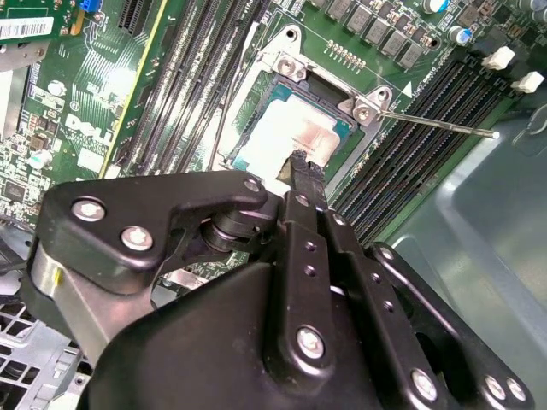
distance point (525, 150) to the cpu at pixel (295, 128):
113mm
the thin locking lever at pixel (436, 124) camera range:
135mm
Distance (point (120, 81), the thin locking lever at pixel (436, 124)):
152mm
camera-nearest of point (13, 337) and the cpu at pixel (295, 128):
The cpu at pixel (295, 128)
closest between point (525, 150) and point (523, 386):
Point (523, 386)
